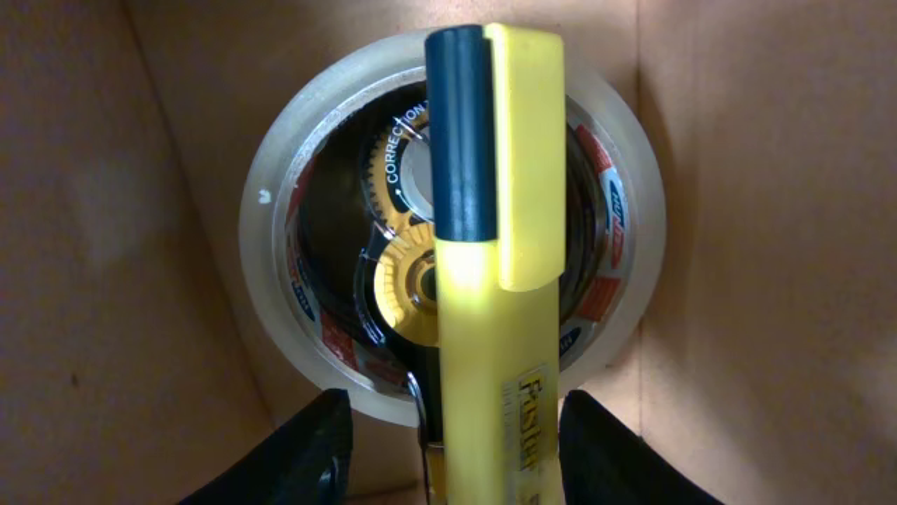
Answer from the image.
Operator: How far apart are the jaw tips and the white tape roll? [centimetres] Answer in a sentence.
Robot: The distance from the fingertips to the white tape roll is 7.1 centimetres.
